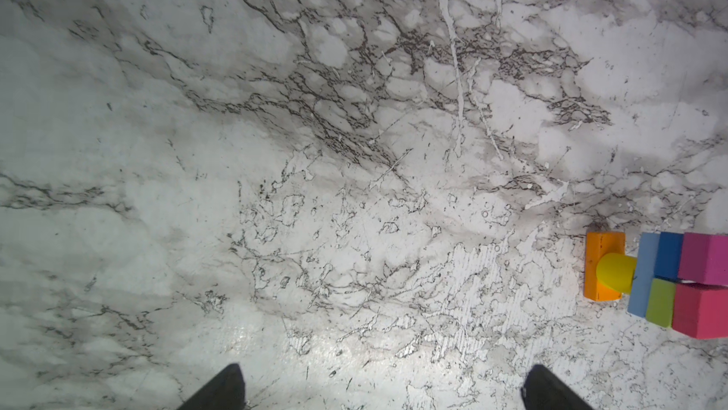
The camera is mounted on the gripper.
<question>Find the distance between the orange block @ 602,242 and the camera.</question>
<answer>0.26 meters</answer>
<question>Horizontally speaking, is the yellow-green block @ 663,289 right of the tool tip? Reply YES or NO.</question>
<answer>YES</answer>
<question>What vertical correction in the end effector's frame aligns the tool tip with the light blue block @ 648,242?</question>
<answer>0.03 meters down</answer>
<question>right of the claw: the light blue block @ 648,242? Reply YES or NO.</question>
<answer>YES</answer>
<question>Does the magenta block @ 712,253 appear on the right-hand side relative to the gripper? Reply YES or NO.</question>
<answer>YES</answer>
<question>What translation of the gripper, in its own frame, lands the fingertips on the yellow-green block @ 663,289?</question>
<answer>0.20 meters to the right, then 0.05 meters down, then 0.10 meters forward</answer>
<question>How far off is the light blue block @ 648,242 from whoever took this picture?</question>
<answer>0.22 meters</answer>
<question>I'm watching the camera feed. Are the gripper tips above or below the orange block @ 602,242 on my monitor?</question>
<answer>below</answer>
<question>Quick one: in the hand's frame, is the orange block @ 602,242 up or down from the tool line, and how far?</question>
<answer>0.05 meters down</answer>
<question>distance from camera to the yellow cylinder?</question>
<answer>0.25 meters</answer>
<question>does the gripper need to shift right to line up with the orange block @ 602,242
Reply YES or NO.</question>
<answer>YES</answer>
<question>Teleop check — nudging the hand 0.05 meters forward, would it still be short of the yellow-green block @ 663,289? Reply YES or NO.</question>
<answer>YES</answer>
